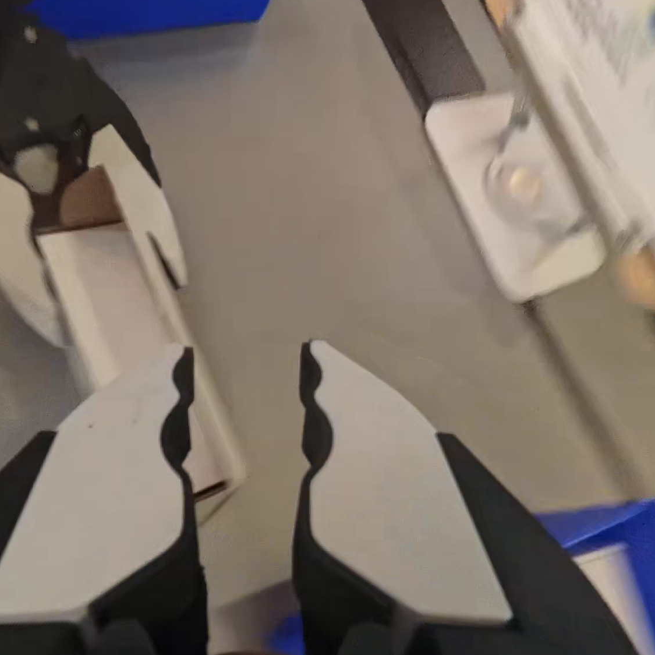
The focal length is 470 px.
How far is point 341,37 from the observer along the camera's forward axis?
52.8 cm

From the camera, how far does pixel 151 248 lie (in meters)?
0.24

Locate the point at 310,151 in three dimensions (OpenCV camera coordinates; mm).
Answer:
(-23, -160, 461)

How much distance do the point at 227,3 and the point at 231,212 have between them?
0.19m

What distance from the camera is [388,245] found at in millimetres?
468

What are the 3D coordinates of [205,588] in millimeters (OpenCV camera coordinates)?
(-83, 175, 286)

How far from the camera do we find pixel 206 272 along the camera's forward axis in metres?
0.37

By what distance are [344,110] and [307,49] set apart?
7.2 cm

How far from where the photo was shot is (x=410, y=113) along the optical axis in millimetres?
540

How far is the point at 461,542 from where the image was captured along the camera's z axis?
0.07 meters

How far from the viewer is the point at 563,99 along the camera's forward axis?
0.41m

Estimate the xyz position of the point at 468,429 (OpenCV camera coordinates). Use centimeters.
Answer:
(12.1, 9.5, 44.0)

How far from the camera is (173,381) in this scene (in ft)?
0.34

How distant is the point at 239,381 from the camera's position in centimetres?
35.3
